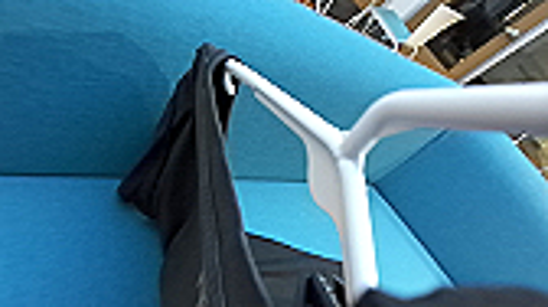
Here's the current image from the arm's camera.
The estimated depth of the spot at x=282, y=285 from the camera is 0.63 meters.
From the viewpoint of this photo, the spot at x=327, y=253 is 0.75 meters away.
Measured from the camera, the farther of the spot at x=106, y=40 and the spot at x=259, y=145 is the spot at x=259, y=145.
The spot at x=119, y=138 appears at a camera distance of 0.46 meters.
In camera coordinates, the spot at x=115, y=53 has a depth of 0.35 meters.
